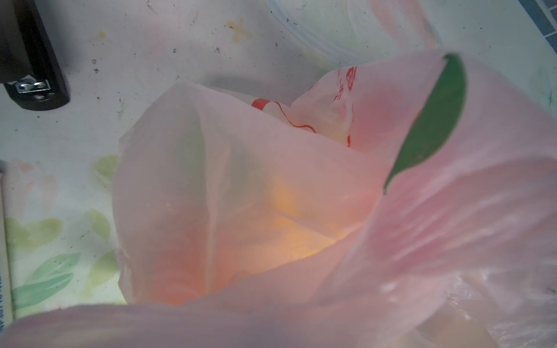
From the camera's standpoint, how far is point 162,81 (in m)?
0.17

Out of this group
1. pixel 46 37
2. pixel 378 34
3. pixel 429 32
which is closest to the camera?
pixel 46 37

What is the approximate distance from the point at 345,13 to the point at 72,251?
0.35 metres

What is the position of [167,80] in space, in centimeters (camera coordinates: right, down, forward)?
(-9.1, -8.7, 16.9)

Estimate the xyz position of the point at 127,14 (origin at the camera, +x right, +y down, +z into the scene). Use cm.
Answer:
(-11.6, -13.0, 15.7)

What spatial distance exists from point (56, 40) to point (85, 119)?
0.177ft

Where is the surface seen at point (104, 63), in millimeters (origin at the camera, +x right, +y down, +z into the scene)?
(-132, -91, 153)

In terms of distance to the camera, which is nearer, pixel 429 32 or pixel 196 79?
pixel 196 79

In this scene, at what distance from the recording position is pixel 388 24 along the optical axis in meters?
0.25

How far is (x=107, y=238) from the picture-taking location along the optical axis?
0.16 metres

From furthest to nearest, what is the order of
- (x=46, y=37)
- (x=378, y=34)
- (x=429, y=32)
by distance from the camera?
(x=429, y=32), (x=378, y=34), (x=46, y=37)

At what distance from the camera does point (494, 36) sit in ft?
1.11

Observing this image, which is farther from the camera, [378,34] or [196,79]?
[378,34]

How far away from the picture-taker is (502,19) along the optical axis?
34.5 centimetres

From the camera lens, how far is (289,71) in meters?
0.21

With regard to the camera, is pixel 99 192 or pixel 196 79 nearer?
pixel 99 192

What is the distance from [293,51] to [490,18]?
1.283 feet

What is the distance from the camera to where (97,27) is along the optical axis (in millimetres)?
150

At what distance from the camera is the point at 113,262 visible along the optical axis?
16.2 centimetres

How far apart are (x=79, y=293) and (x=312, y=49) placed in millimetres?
304

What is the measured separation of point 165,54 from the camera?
167 millimetres

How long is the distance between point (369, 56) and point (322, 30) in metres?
0.07

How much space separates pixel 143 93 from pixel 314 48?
0.585ft
